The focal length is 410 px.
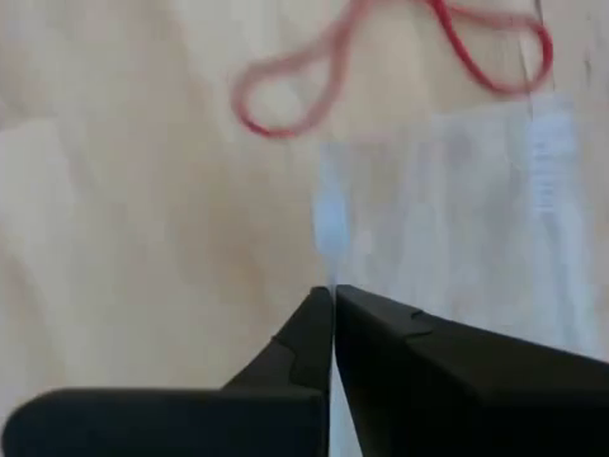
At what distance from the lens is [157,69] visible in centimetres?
16.0

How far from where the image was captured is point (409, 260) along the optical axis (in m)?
0.186

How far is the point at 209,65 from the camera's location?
0.536 feet

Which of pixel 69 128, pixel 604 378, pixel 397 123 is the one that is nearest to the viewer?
pixel 604 378

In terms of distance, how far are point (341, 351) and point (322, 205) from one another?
10.1 centimetres

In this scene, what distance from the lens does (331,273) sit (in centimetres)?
18.1

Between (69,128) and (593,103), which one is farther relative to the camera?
(593,103)

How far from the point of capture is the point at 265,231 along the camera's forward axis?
17.5 centimetres

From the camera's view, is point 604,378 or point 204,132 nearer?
point 604,378

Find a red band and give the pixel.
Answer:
[289,107]

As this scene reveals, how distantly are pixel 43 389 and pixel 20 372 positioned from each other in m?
0.012

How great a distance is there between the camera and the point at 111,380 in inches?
6.76

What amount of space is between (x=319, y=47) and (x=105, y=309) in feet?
0.459

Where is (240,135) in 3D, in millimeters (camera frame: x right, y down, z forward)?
(-26, -38, 168)

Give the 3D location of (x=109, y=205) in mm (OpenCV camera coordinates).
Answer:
(-79, -9, 164)

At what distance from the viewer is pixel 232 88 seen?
0.544ft

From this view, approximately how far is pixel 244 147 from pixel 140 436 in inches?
5.65

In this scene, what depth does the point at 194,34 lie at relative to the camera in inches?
6.34
